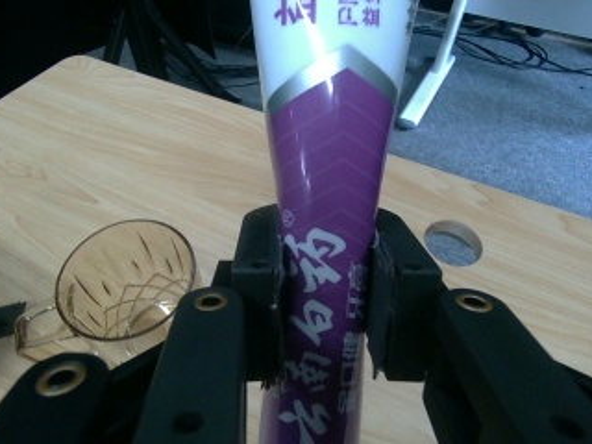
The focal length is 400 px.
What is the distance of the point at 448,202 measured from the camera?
15.46 inches

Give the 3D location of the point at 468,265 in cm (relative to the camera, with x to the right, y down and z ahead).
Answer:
(15.0, 3.8, 35.5)

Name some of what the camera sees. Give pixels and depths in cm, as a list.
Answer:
- tube [328,185]: 8.0 cm
- cup [121,278]: 27.0 cm

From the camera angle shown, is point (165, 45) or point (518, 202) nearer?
point (518, 202)

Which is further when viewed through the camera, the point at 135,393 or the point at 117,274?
the point at 117,274

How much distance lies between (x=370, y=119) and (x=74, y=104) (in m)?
0.511

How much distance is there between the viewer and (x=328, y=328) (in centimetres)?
8.7

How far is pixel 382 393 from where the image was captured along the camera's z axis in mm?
283

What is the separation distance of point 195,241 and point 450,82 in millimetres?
1480

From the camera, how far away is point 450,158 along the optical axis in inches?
50.94

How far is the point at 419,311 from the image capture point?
0.255ft

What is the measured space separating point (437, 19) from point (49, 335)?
6.578 feet

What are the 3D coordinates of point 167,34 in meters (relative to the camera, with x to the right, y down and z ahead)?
(-0.445, -0.650, 1.366)

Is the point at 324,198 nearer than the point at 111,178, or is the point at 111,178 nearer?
the point at 324,198

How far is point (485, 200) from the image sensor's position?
395 mm

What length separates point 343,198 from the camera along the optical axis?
8.1cm

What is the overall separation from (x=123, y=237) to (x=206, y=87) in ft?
4.305

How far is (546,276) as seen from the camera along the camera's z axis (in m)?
0.347
